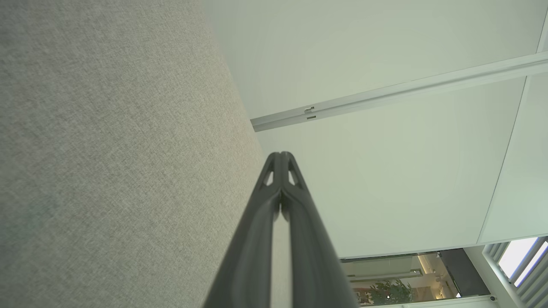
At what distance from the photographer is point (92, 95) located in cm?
14.8

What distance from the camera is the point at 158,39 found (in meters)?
0.225

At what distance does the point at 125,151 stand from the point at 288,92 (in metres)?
0.654

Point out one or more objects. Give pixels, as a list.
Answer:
- bright slatted window (519, 267)
- leafy green plant (385, 292)

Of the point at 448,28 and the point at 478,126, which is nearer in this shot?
the point at 448,28

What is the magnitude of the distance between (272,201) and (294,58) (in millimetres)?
704

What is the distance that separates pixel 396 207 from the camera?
1024 millimetres

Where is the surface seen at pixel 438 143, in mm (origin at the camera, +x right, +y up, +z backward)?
(649, 14, -807)

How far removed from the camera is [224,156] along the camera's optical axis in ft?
1.032

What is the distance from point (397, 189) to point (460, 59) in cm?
57.5

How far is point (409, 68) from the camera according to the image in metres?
0.679

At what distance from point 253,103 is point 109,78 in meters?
0.645

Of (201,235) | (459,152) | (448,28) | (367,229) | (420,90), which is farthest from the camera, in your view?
(367,229)

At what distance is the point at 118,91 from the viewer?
0.551 ft

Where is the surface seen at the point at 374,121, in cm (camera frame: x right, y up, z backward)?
(38.5, 10.0, -79.9)

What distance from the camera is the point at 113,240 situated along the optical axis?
0.147 metres

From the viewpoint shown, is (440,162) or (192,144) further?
(440,162)

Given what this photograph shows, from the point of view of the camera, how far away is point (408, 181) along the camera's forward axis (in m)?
0.925
